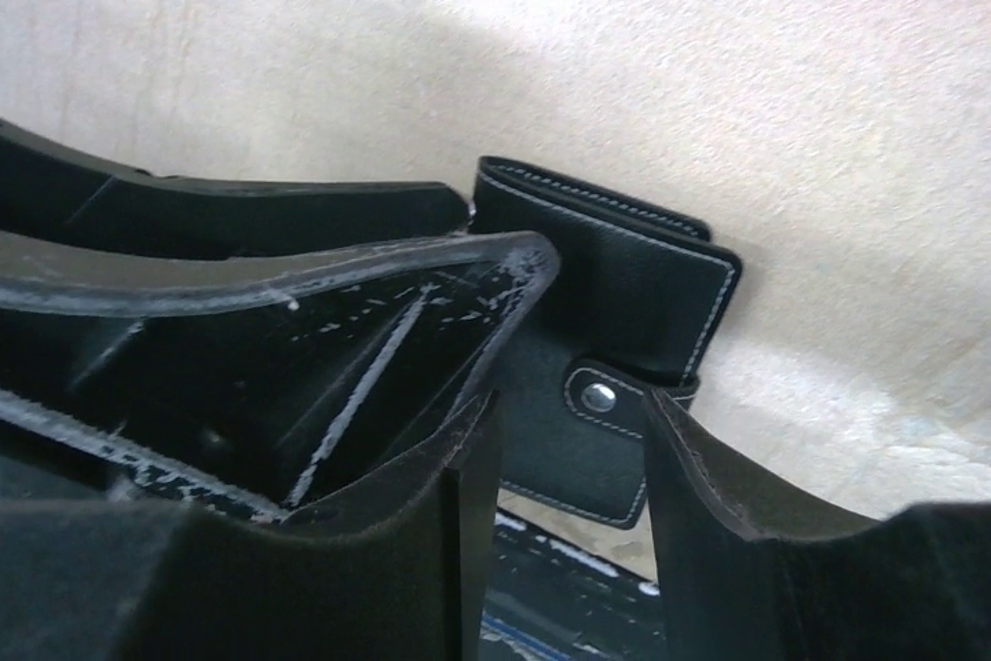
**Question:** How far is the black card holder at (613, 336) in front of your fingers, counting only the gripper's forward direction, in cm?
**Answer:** About 3 centimetres

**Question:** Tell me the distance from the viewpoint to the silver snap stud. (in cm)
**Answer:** About 18 centimetres

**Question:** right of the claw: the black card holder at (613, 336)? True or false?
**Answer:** True

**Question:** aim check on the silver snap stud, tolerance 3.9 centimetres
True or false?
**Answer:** True

